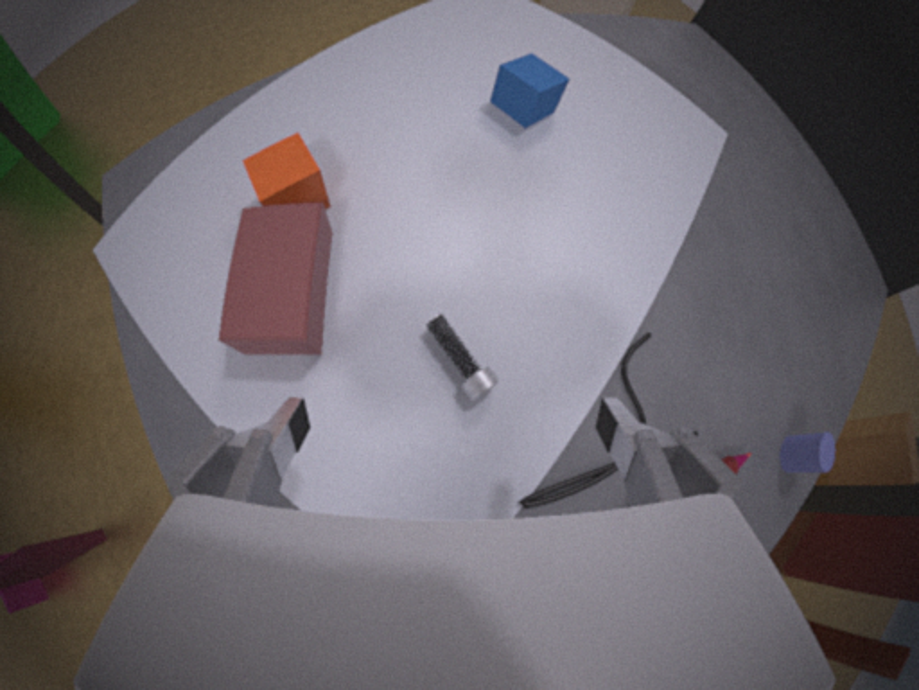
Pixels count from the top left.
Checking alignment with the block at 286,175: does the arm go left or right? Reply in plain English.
Easy: left.
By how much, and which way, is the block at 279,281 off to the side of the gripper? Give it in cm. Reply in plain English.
It comes to 8.6 cm left.
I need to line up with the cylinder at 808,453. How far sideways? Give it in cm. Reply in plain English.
For the cylinder at 808,453: 27.5 cm right.
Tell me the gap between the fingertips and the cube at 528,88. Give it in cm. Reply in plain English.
My estimate: 23.4 cm.
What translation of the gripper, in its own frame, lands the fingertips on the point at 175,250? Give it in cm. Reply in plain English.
The point at 175,250 is 19.0 cm left, 5.3 cm up and 10.3 cm forward.
